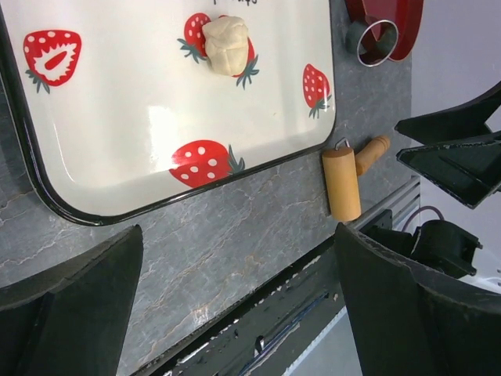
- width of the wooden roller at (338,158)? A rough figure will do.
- 4 cm.
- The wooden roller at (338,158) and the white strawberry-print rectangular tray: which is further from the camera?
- The wooden roller.
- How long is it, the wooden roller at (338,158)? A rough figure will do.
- 10 cm.
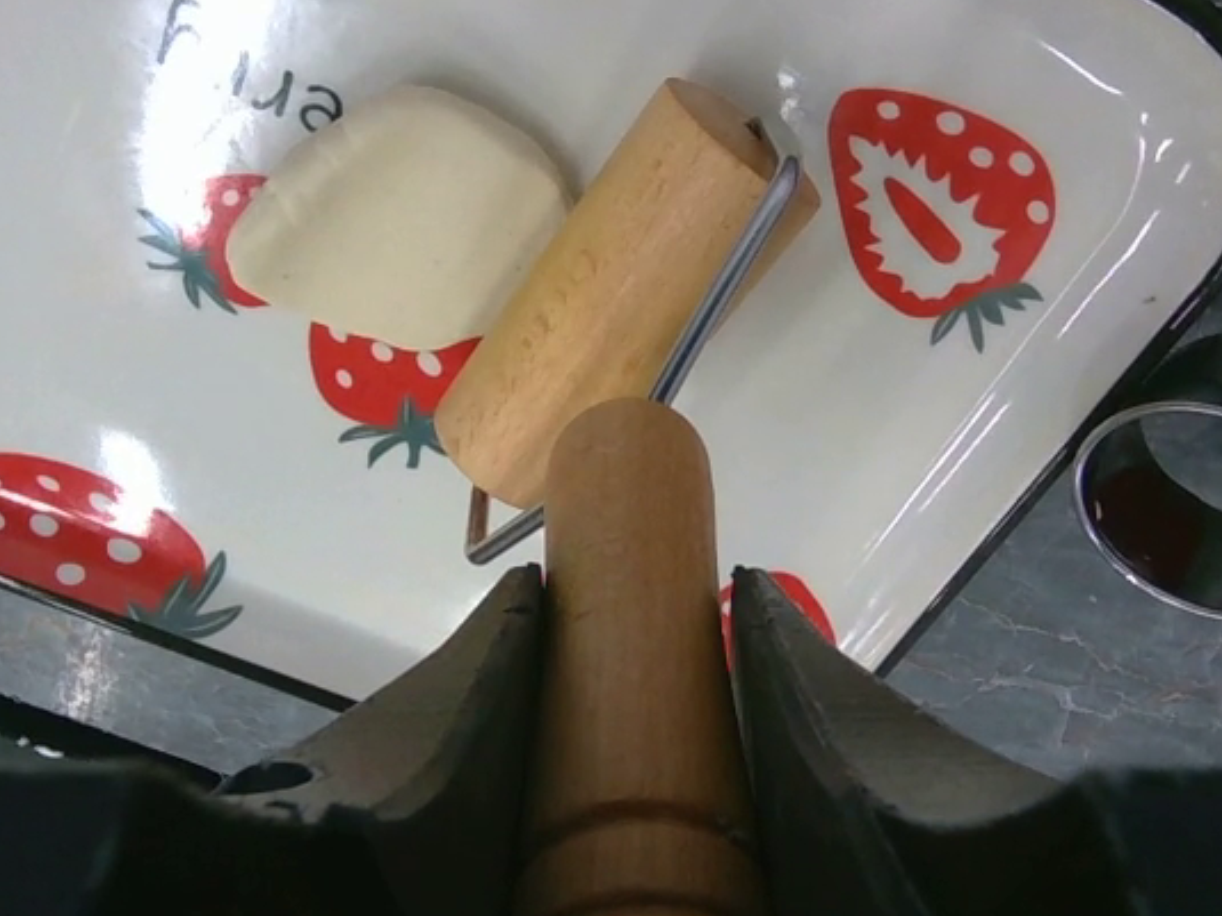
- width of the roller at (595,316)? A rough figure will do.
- 3 cm.
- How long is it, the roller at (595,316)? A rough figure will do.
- 10 cm.
